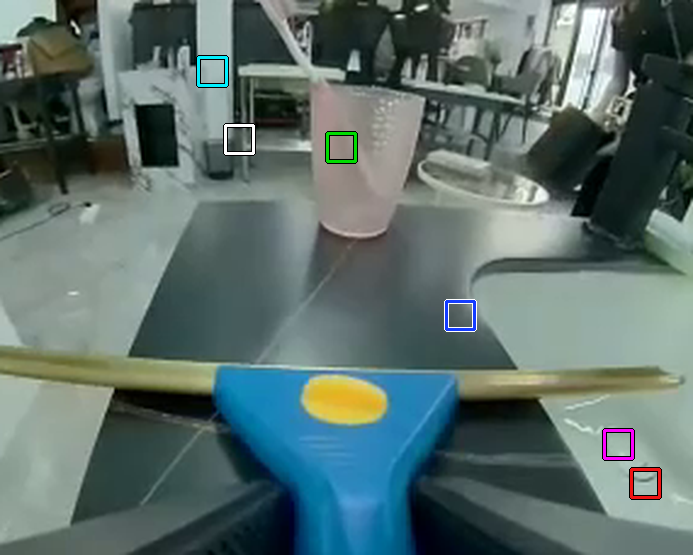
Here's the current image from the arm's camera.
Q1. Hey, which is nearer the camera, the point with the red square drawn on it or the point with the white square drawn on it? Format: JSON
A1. {"estimate": "point with the red square drawn on it"}

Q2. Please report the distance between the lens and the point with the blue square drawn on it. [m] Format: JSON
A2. {"estimate_m": 0.230}

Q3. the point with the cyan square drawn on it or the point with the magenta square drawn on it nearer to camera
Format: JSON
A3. {"estimate": "point with the magenta square drawn on it"}

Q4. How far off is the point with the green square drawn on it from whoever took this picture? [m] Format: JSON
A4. {"estimate_m": 0.254}

